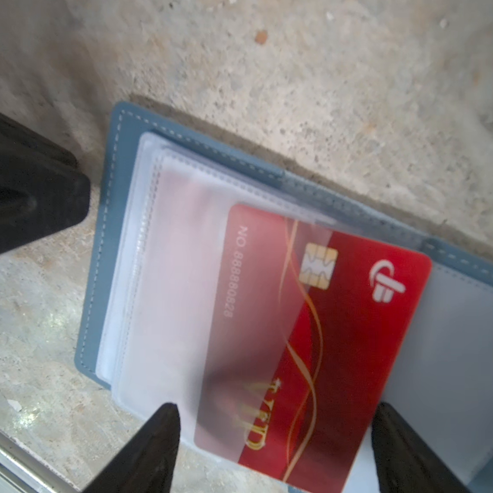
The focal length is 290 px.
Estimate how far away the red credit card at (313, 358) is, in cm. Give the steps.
Physical size ≈ 5.5 cm
Edges: (211, 330), (387, 378)
Apparent size = √((387 − 211)² + (378 − 330)²) = 182 px
Depth = focal length × physical size / apparent size = 290 × 5.5 / 182 = 8.8 cm
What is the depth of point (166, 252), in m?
0.096
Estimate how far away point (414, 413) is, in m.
0.095
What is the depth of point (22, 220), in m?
0.081
